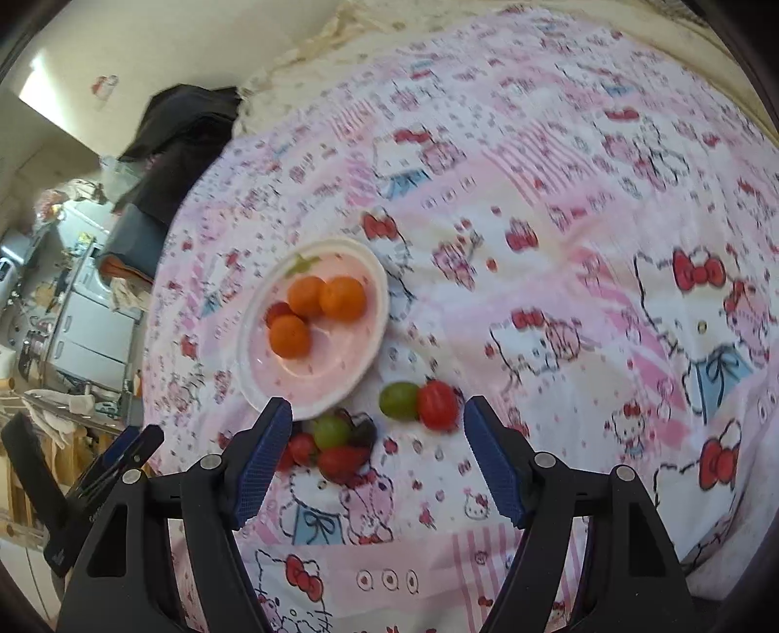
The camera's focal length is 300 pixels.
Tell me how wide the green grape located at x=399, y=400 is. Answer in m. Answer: 0.029 m.
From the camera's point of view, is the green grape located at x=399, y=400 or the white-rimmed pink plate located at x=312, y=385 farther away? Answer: The white-rimmed pink plate.
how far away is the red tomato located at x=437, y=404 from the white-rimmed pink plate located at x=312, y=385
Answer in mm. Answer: 137 mm.
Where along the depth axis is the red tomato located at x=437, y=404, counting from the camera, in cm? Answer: 19.5 cm.
